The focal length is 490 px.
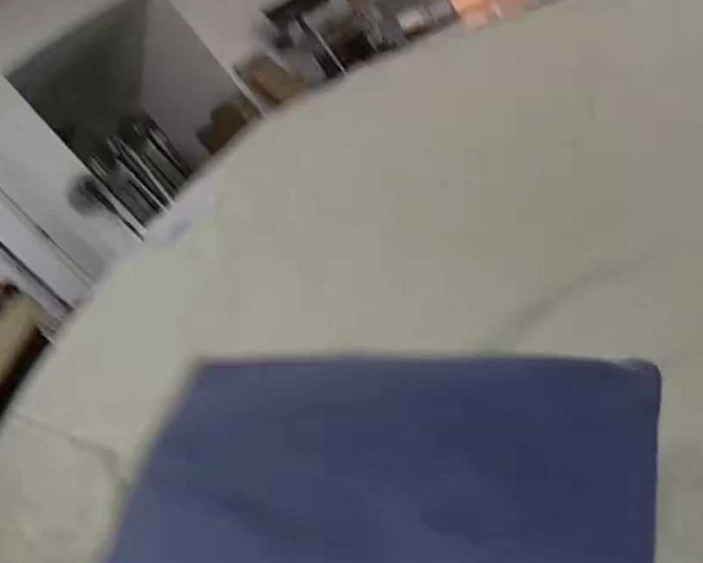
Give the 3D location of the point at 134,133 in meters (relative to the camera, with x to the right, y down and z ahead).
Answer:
(-1.868, -1.356, 3.985)

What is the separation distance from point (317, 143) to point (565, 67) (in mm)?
337

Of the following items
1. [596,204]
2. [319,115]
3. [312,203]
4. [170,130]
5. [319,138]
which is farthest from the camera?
[170,130]

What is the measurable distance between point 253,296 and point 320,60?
6.191 metres

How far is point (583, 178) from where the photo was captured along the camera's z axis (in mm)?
247

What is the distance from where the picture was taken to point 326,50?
5693 millimetres

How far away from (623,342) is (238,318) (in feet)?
0.912

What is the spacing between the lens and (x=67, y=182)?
393.6cm

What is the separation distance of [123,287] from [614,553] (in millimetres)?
789

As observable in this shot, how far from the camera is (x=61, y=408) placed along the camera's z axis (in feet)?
1.781

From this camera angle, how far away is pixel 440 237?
28.0 cm

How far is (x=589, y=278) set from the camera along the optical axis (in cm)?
18.9

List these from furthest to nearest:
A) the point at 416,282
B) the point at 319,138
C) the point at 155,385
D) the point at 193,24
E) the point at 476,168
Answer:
the point at 193,24, the point at 319,138, the point at 155,385, the point at 476,168, the point at 416,282

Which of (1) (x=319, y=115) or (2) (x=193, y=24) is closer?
(1) (x=319, y=115)

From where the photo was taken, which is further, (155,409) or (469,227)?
(155,409)

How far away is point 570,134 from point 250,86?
5.702 meters

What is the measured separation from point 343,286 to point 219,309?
148 mm

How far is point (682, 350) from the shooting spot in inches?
5.46

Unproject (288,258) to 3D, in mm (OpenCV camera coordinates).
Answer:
(-50, -19, 393)

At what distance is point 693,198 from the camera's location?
0.189 metres

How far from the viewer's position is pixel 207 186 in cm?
91.9

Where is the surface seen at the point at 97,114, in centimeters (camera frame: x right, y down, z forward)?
(-350.3, -248.2, 618.8)

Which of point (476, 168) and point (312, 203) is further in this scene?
point (312, 203)
